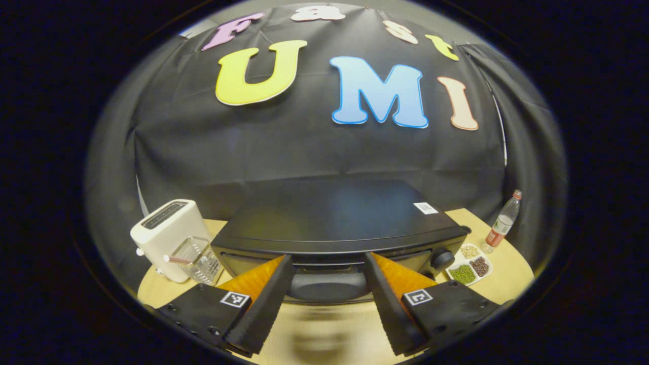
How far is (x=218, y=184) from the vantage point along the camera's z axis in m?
0.475

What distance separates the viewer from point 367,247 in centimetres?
15.4

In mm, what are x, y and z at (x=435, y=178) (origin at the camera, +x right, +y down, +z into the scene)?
(425, -35, 522)

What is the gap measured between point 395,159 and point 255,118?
0.477 meters

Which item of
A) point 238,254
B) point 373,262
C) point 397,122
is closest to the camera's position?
point 373,262

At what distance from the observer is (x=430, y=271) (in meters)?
0.178

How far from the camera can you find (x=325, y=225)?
0.197 m

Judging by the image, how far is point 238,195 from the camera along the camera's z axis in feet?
1.626

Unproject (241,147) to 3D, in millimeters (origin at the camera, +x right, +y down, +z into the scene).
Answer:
(-262, -137, 449)

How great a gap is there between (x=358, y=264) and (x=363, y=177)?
39.9 centimetres

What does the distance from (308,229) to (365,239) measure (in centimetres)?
6.9

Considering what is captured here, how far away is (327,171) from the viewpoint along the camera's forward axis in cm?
50.3

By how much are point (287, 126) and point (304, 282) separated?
454 millimetres

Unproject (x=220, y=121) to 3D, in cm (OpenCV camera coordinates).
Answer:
(-34.2, -23.9, 41.0)

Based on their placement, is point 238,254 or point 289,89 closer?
point 238,254

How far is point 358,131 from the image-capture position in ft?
1.545

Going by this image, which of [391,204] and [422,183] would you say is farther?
[422,183]

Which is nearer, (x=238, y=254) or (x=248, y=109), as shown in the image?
(x=238, y=254)

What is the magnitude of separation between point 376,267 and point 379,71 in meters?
0.622

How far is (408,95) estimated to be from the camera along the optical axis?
1.429ft

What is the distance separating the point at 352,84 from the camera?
420 millimetres

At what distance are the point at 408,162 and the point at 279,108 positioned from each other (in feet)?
1.551

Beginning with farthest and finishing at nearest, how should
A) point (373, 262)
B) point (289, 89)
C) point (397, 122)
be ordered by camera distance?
point (397, 122) → point (289, 89) → point (373, 262)
